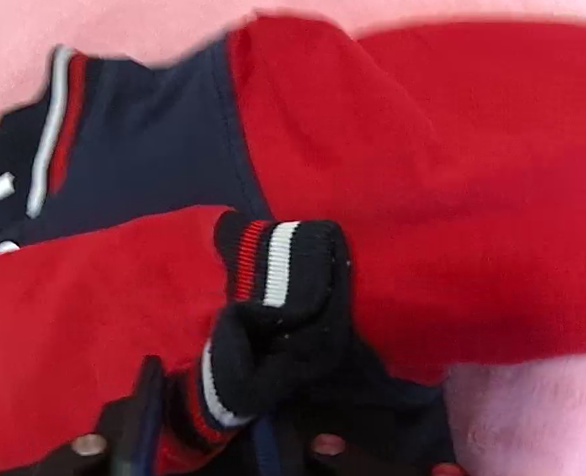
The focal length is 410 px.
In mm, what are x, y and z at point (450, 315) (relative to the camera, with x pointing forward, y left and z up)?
(98, -42, -19)

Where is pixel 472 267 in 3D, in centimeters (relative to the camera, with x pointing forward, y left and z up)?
(9.7, -4.7, -0.7)

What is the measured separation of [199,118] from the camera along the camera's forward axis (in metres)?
0.138

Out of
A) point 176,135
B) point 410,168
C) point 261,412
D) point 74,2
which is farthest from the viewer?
point 74,2

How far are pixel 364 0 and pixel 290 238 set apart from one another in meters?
0.102

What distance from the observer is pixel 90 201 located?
0.146 meters

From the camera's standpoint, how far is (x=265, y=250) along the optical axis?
107 mm

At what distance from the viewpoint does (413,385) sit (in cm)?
10.8

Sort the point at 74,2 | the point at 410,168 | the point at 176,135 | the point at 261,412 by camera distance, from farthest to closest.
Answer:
the point at 74,2 → the point at 176,135 → the point at 410,168 → the point at 261,412

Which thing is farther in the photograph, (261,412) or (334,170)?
(334,170)

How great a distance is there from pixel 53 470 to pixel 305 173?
104 millimetres

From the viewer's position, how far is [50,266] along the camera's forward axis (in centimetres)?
12.9

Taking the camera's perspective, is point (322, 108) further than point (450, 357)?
Yes

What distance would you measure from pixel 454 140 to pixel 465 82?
0.071 ft

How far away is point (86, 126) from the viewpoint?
0.152 meters

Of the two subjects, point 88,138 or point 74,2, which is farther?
point 74,2

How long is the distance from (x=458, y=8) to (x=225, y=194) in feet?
0.377

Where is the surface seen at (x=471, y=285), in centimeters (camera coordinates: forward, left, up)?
(9.6, -4.7, -1.1)

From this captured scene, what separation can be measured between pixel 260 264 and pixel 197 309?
0.026m

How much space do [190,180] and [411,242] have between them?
0.251ft

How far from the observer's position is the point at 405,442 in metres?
0.110

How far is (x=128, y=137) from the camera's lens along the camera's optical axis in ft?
0.478

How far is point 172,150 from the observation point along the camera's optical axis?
14.0 cm
